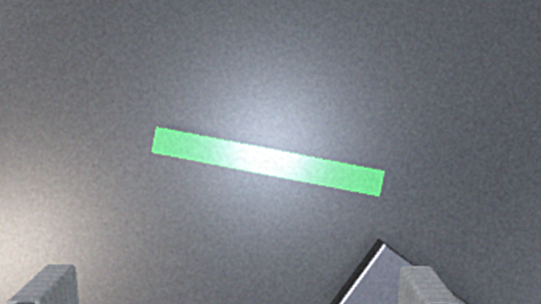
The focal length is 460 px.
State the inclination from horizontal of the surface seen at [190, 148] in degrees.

approx. 0 deg

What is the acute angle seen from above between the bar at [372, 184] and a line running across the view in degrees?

approx. 11 deg

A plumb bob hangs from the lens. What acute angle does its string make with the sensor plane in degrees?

approx. 89 deg

